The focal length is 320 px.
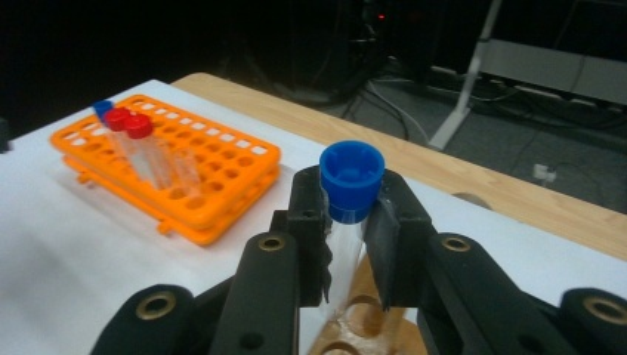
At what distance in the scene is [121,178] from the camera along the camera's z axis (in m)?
0.31

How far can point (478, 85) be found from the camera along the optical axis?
184.3 cm

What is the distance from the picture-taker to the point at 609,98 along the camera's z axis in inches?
50.58

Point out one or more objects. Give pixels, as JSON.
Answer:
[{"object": "blue-capped tube", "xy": [351, 184]}]

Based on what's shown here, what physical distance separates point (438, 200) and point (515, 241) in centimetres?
8.1

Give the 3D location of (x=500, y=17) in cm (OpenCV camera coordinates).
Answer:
(91.1, -77.7, 154.7)

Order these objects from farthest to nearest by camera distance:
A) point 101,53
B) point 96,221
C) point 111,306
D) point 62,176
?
point 101,53 → point 62,176 → point 96,221 → point 111,306

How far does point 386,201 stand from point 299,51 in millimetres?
1559

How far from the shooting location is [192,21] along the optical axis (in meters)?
1.41

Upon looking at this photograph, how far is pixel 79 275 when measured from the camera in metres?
0.28

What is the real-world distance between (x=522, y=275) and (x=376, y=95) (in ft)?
5.46

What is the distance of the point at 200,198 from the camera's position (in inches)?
11.12

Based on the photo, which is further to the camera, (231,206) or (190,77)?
(190,77)

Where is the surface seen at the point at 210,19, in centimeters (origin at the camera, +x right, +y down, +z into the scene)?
(-47.6, -73.3, 149.1)

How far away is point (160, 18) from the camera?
4.106 feet

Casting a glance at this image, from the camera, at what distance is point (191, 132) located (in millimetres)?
364

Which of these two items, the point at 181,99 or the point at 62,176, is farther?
the point at 181,99

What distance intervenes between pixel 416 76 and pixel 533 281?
61.29 inches
